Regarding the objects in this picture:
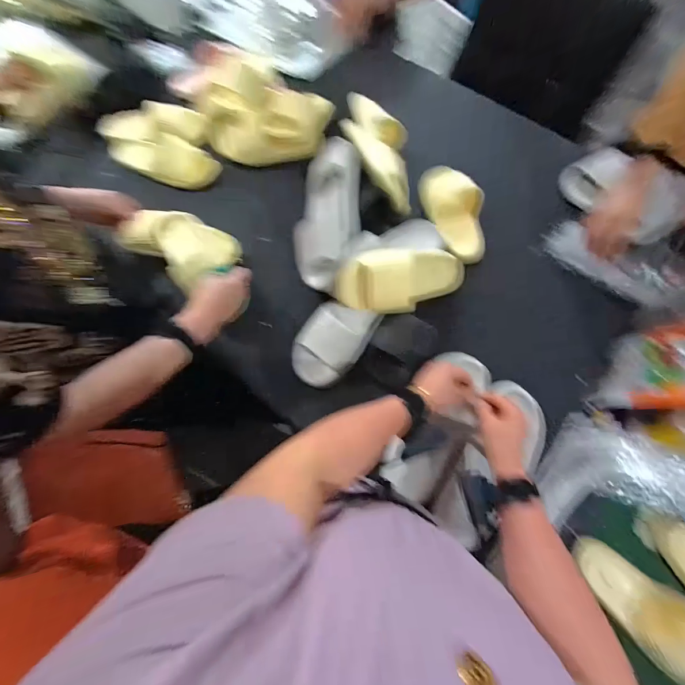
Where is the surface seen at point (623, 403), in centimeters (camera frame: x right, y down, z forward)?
(55.5, 12.1, 63.7)

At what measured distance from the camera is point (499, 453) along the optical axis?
1.525ft

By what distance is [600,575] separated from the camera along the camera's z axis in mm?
580

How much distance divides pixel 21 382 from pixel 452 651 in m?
0.446

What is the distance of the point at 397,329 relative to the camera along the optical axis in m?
0.601

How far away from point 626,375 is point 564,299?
8.00 inches

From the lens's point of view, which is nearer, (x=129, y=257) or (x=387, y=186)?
(x=129, y=257)

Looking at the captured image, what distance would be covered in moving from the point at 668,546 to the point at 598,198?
2.325ft

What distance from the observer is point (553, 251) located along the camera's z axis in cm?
71.2

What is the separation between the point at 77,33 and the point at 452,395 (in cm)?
148.7

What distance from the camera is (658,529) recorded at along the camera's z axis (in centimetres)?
61.8

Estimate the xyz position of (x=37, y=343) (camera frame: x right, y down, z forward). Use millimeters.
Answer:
(-345, 1, 363)

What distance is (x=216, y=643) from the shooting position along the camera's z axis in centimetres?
15.0

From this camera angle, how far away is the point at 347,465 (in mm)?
380

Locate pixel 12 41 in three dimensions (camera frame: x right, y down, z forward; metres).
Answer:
(-0.969, -0.886, 0.947)

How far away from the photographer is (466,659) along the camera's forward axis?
203mm

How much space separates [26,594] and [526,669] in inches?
20.30

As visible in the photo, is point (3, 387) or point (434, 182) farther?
point (434, 182)

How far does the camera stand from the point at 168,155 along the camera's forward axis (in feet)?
2.492

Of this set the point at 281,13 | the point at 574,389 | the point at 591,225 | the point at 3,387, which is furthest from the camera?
the point at 281,13

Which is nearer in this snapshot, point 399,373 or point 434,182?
point 399,373

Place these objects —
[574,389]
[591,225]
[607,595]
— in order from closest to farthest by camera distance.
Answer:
1. [607,595]
2. [591,225]
3. [574,389]

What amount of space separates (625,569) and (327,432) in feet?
2.074
